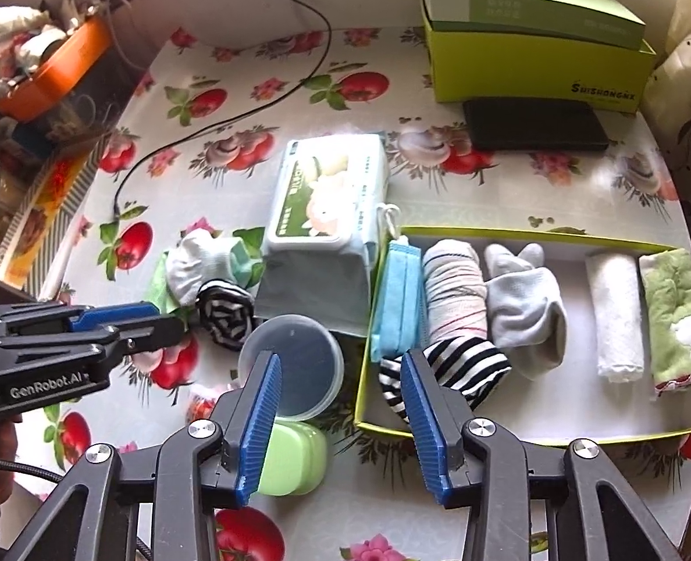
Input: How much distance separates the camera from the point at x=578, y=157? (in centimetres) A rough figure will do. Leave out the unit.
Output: 30
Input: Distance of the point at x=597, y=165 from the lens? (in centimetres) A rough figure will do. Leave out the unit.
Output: 29
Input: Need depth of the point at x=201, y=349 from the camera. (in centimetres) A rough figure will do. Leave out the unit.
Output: 31
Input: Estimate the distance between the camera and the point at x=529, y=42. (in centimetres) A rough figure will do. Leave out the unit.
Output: 27
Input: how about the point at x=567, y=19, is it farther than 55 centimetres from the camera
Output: no
